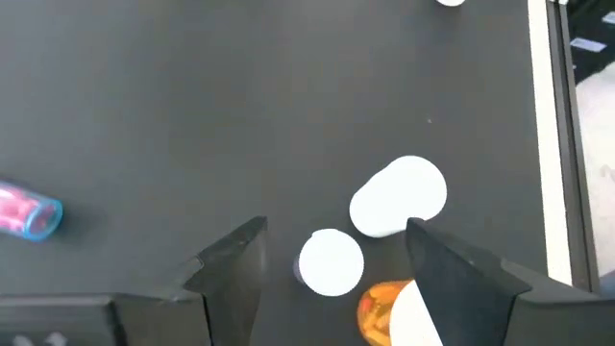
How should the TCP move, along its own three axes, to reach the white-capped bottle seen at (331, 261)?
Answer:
left 2 millimetres, down 22 millimetres, forward 13 millimetres
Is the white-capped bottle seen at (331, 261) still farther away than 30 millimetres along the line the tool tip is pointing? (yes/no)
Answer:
no
